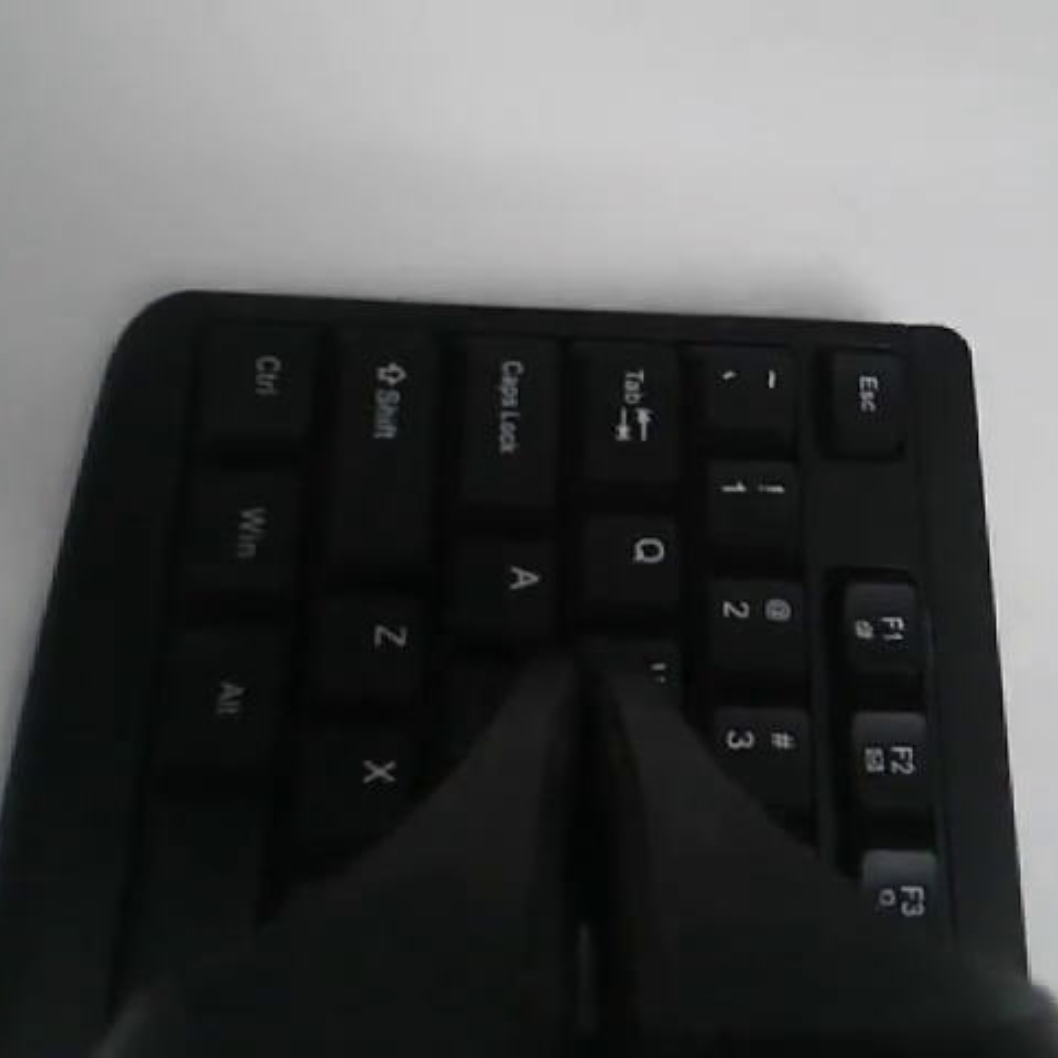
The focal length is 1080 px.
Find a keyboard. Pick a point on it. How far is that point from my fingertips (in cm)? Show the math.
Where the fingertips would meet: pixel (585, 789), depth ≈ 12.0 cm
Keyboard: pixel (349, 505), depth ≈ 16.1 cm
Ahead = object depth - fingertip depth = 16.1 - 12.0 = 4.1 cm
Right of the fingertips ≈ -3.4 cm
Down from the fingertips ≈ -3.0 cm
Straight-line distance = sqrt(ahead^2 + right^2 + down^2) = sqrt(4.1^2 + (-3.4)^2 + (-3.0)^2) = 6.1 cm
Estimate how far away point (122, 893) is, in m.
0.146
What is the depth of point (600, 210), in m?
0.202
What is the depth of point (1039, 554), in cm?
19.4
